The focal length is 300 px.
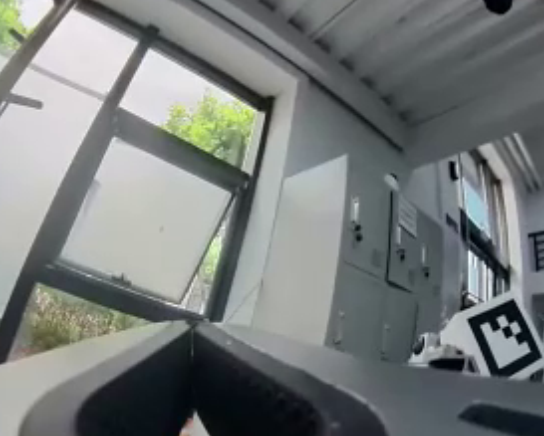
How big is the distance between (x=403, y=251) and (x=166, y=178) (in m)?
1.31

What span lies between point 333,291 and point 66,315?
1173 millimetres

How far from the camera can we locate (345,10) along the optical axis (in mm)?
1677

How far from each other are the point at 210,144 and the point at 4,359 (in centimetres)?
159.7

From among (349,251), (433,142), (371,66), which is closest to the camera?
(349,251)

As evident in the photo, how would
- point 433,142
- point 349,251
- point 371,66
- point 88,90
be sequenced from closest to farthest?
point 349,251 < point 88,90 < point 371,66 < point 433,142

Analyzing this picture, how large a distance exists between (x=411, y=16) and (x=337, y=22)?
465 mm

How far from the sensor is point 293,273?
1.32 m

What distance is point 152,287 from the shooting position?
162.0 centimetres

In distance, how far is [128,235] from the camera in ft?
5.04

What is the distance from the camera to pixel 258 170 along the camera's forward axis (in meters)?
1.87

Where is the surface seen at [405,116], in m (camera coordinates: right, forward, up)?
(1.168, 2.508, 0.830)

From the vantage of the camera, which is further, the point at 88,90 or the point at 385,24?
the point at 385,24

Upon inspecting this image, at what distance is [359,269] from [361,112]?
4.785ft

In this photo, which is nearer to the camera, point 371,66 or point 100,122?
point 100,122

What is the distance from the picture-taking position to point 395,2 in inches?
61.57

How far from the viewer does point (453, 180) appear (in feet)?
11.09

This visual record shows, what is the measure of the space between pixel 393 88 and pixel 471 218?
120.73 inches

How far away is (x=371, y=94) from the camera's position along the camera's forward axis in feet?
7.46

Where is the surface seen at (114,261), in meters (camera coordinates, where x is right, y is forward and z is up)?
(-0.835, 1.487, -0.259)

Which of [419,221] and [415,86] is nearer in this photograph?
[419,221]

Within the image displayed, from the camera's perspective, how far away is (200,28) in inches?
61.57

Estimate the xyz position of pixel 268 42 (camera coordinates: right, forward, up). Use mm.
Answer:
(18, 1750, 1106)
